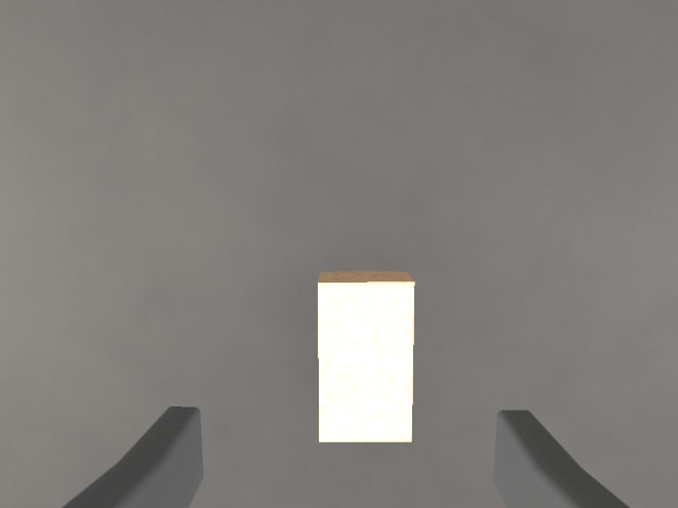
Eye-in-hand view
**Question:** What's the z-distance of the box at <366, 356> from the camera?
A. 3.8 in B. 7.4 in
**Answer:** B

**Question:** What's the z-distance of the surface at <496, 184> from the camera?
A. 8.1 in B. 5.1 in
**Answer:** A

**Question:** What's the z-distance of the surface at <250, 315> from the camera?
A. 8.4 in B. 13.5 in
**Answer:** A

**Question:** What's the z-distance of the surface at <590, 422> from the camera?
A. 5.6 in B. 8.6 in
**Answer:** B

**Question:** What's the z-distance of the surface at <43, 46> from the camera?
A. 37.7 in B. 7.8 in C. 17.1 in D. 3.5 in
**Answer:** B

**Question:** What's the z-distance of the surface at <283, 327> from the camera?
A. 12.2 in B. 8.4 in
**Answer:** B

